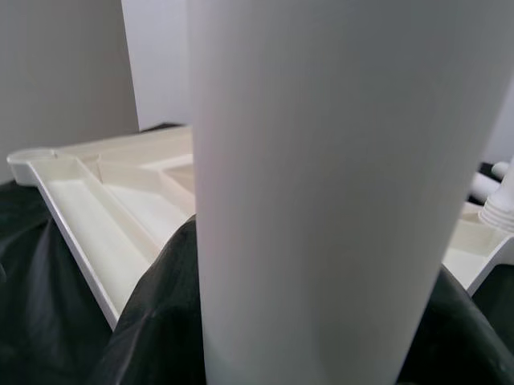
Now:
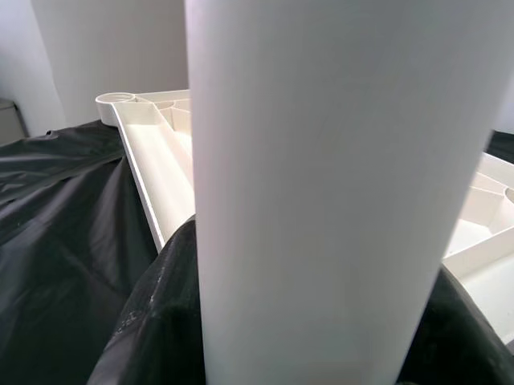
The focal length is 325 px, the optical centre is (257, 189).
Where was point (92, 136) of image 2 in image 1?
[8, 201]
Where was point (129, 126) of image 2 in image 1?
[51, 183]
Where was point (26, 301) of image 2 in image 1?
out of view
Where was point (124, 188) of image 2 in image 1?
[56, 256]
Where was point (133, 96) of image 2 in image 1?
[52, 152]
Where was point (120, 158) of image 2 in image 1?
[45, 221]
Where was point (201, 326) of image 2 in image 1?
on the gripper
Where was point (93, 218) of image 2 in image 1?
[25, 297]
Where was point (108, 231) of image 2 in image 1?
[46, 308]
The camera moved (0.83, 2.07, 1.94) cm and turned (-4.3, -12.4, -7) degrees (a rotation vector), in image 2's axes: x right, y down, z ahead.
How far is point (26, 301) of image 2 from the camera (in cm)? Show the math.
In image 1: out of view, so can't triangulate
Estimated depth: about 19.9 cm
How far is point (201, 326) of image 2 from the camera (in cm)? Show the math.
In image 1: it moves with the camera, so can't triangulate
Estimated depth: about 5.8 cm
